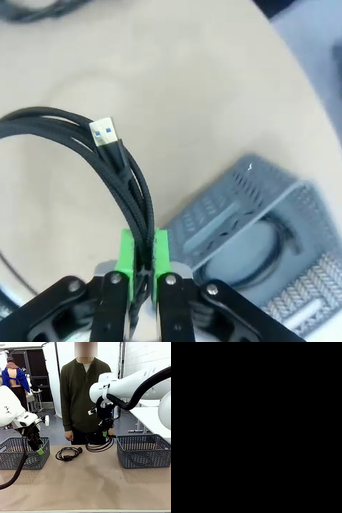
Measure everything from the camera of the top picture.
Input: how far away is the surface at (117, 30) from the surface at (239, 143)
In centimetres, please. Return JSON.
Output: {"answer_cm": 21.0}
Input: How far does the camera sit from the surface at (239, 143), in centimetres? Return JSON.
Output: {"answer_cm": 33.5}
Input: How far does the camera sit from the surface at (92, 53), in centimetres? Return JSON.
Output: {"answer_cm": 27.4}
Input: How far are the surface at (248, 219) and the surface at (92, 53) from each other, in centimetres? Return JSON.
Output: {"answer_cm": 25.0}
